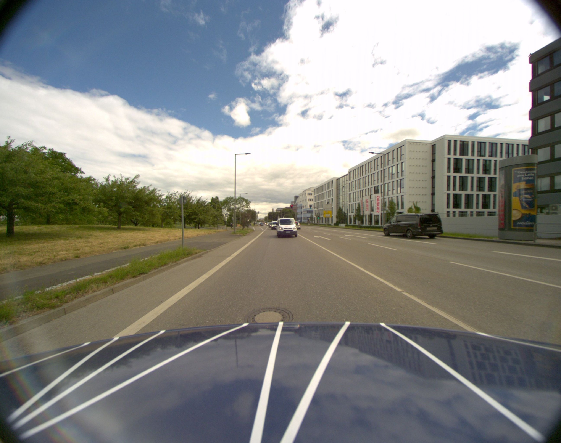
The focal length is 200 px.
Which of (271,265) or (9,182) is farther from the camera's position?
(9,182)

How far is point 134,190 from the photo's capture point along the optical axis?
18.6 meters

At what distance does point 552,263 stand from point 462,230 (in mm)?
16240

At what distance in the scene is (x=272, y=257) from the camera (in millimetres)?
9499

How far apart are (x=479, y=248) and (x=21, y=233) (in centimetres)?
2741

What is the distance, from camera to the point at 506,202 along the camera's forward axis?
11.5m

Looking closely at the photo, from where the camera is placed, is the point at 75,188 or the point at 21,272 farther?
the point at 75,188

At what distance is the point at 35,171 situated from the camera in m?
9.59

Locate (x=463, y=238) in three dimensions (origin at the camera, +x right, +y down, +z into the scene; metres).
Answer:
(12.64, 0.99, 13.69)

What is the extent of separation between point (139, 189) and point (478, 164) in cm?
5904

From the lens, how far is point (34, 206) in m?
9.80

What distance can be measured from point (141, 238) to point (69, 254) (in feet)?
20.2

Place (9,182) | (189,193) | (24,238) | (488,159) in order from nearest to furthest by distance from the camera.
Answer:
(9,182) → (24,238) → (189,193) → (488,159)

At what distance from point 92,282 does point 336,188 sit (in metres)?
77.5

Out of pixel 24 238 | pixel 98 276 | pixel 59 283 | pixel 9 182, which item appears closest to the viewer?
pixel 59 283

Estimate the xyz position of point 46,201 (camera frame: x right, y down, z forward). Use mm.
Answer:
(-12020, -1110, 10089)

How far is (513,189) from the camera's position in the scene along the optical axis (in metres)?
11.3

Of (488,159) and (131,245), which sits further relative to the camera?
(488,159)

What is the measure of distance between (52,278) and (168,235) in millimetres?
12854

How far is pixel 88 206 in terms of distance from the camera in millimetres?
12249

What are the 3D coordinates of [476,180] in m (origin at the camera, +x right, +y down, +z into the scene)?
(39.35, -8.66, 39.70)

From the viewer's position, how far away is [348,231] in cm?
2634

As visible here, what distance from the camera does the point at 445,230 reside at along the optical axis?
13.0m
